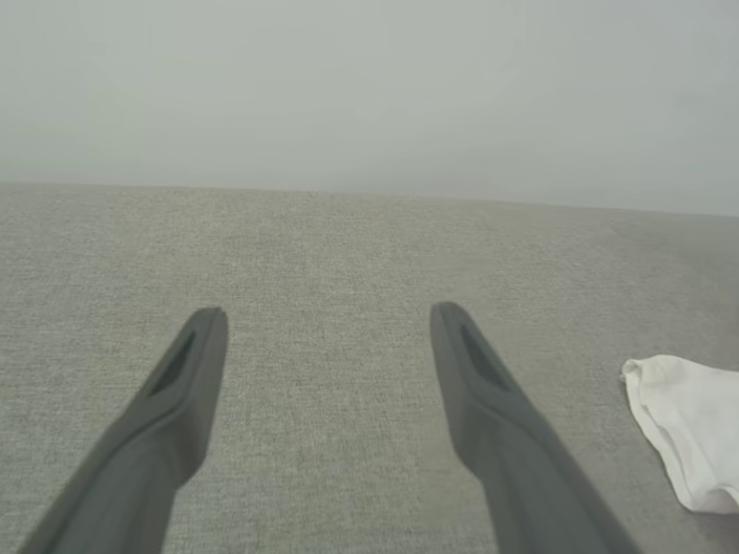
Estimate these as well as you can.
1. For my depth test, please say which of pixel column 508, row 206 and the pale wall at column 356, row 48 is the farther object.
pale wall at column 356, row 48
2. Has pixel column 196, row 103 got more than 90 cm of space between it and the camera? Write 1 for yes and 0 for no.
0
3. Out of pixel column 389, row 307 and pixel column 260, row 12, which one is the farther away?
pixel column 260, row 12
